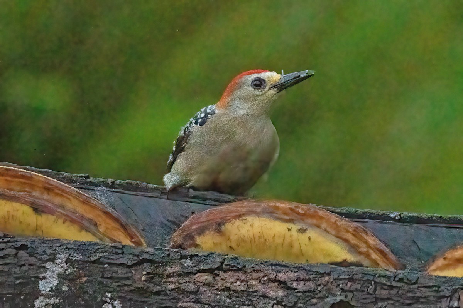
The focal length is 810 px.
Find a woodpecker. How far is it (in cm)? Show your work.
Location: (231, 136)
Opposite edges: (169, 190), (302, 71)
Apparent span = sqrt((302 - 169)^2 + (190 - 71)^2) = 178 px
True span: about 11.3 cm
Distance from the camera = focal length * true span / apparent span = 810 * 11.3 / 178 = 51.4 cm
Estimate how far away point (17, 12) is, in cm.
59.5
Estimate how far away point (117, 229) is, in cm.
35.3
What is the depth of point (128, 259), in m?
0.340
